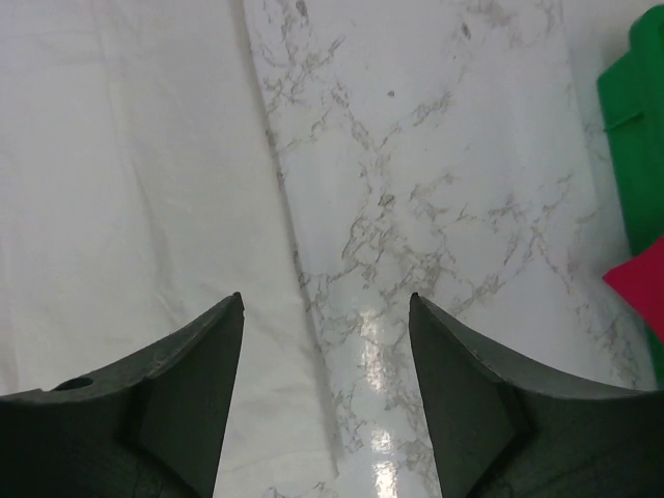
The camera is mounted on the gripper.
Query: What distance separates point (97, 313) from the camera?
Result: 273 millimetres
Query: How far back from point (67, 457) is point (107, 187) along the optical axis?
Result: 227 millimetres
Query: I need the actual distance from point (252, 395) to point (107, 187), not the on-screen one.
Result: 176 millimetres
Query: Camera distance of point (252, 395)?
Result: 273 millimetres
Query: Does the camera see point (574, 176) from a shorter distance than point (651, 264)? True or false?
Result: false
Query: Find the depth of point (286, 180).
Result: 293 millimetres
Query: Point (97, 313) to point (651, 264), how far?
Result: 356 millimetres
